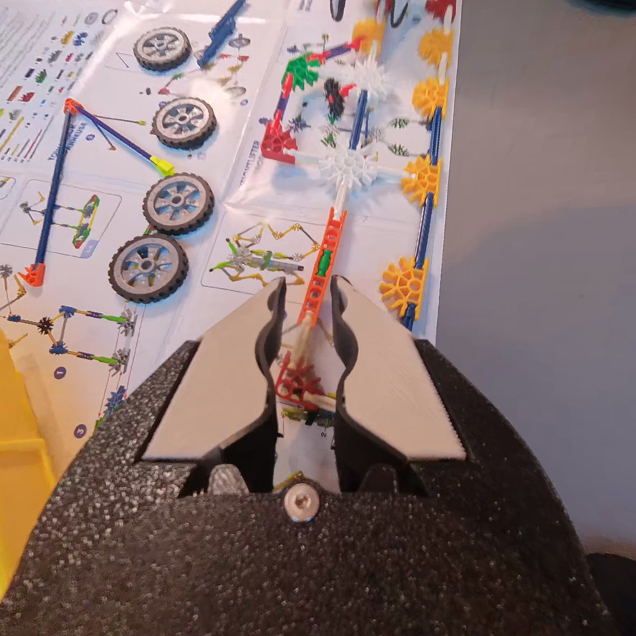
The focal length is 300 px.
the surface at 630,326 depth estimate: 0.165 m
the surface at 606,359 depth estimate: 0.160 m
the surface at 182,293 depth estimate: 0.176 m
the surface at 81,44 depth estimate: 0.247 m
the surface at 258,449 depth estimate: 0.072 m
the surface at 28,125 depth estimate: 0.221 m
